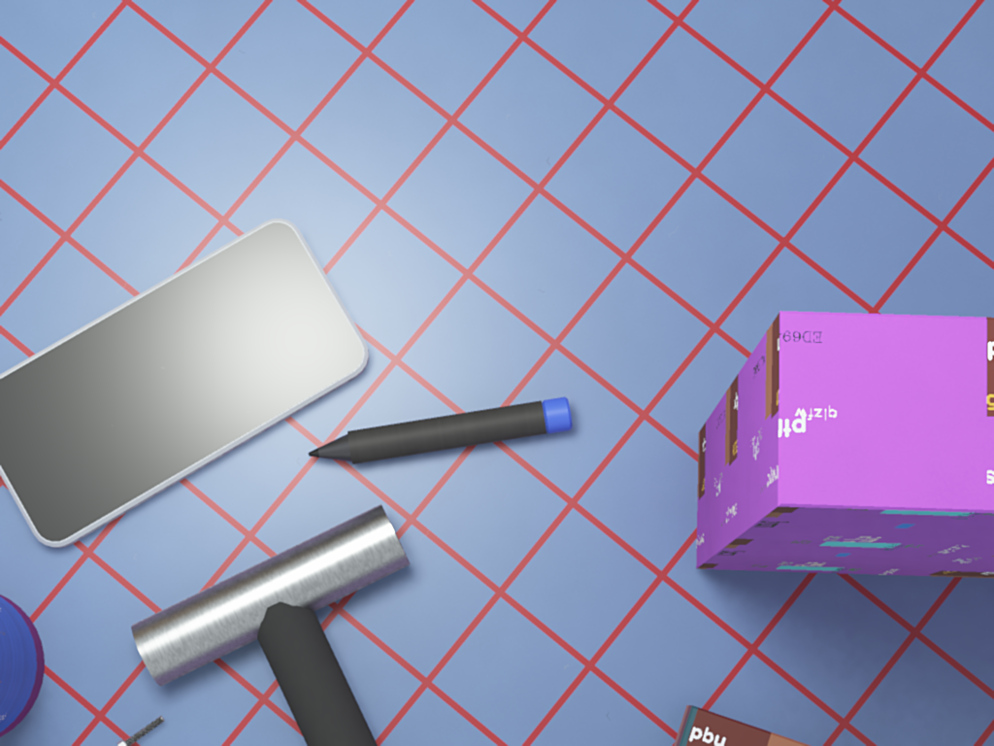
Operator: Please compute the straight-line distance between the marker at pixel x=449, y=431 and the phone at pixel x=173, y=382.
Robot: 4.5 inches
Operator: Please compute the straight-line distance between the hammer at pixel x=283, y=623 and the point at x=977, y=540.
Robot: 11.3 inches
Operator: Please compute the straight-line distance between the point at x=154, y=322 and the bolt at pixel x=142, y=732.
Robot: 6.5 inches
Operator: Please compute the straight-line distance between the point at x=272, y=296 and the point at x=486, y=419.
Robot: 4.0 inches
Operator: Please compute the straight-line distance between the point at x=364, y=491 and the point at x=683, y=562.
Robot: 5.2 inches
